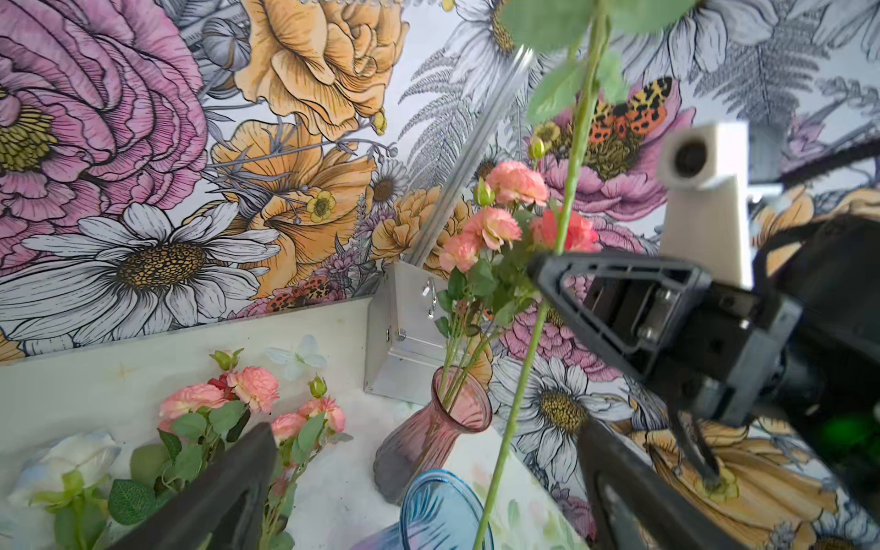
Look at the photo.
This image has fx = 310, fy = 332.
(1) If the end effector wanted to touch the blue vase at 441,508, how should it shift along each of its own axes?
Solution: 1.2 centimetres to the right, 28.2 centimetres down, 12.5 centimetres forward
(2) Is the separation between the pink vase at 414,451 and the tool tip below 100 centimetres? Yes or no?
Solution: yes
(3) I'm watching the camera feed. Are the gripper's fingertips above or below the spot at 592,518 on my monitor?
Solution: above
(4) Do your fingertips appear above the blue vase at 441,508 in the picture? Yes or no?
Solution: yes
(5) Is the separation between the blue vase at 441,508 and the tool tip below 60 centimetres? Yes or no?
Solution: yes
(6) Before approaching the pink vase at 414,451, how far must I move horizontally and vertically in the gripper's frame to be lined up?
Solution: 2.5 centimetres to the left, 36.3 centimetres down
